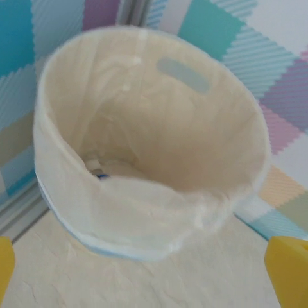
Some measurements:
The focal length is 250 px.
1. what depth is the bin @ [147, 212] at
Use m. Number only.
0.200
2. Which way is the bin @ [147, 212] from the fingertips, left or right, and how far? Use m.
right: 0.007
